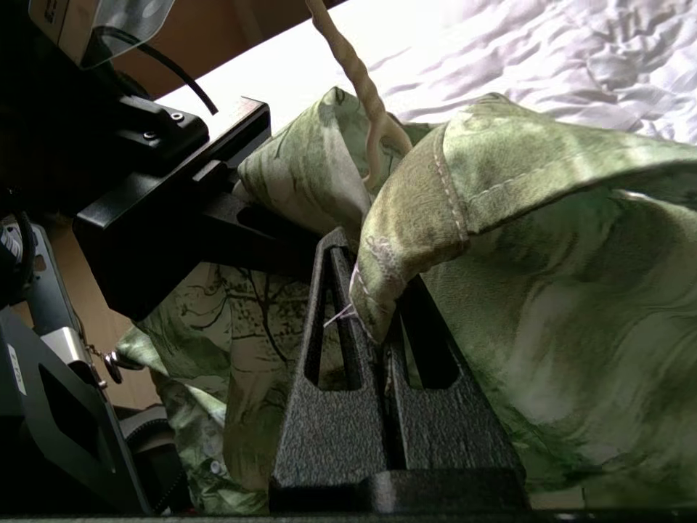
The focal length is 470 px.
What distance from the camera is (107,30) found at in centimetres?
15.2

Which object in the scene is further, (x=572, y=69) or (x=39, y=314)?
(x=572, y=69)

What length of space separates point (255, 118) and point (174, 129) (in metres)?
0.044

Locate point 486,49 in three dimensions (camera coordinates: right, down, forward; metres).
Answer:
(0.206, -0.318, 0.713)

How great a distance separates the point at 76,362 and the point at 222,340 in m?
0.387

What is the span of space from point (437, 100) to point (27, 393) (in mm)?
601

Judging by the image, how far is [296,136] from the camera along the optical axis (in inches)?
6.56

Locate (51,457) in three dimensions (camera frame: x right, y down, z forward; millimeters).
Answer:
(-191, 126, 289)

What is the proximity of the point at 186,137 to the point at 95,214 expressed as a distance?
0.049 m

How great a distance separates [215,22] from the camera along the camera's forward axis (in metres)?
1.625

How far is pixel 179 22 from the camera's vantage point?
1536mm

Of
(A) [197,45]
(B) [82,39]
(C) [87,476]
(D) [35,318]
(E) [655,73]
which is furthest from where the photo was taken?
(A) [197,45]

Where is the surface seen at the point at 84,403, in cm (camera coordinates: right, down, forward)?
(-25.4, 13.7, 43.6)

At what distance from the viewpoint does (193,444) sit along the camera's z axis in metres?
0.502

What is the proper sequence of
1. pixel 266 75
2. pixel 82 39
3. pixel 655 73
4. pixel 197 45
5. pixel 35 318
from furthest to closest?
pixel 197 45, pixel 266 75, pixel 655 73, pixel 35 318, pixel 82 39

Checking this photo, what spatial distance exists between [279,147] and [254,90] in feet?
2.113

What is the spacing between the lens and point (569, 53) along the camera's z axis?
681 millimetres

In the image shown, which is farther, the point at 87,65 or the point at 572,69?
the point at 572,69

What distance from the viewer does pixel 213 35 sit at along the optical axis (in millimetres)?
1648

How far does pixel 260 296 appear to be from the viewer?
21.3cm

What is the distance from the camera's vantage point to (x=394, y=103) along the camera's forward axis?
0.690 meters

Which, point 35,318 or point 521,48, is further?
point 521,48

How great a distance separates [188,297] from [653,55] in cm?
72.7
